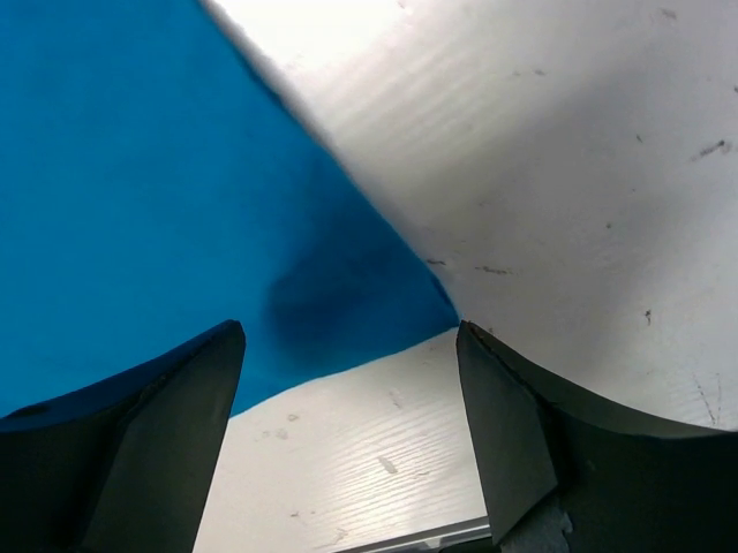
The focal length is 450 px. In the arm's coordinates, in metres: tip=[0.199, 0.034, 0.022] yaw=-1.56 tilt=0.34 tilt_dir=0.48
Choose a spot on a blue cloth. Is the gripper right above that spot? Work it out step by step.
Blue cloth: at (170, 206)
Where the gripper would land: (359, 304)
Offset right in the picture ≈ -0.064 m
Offset up in the picture ≈ 0.034 m
Picture right, in the arm's axes = (cos(yaw), sin(yaw)) = (cos(-1.56), sin(-1.56)) = (0.011, -1.000)
Picture up, in the arm's axes = (-sin(yaw), cos(yaw)) = (1.000, 0.011)
Move = offset right × picture right + offset up × picture up = -0.064 × (0.011, -1.000) + 0.034 × (1.000, 0.011) = (0.033, 0.064) m
Goal = tip + move = (0.199, 0.034) + (0.033, 0.064) = (0.232, 0.098) m
Distance to move = √(0.033² + 0.064²) = 0.072 m
Lined up (within 0.02 m)? 0.072 ≥ 0.02, so no
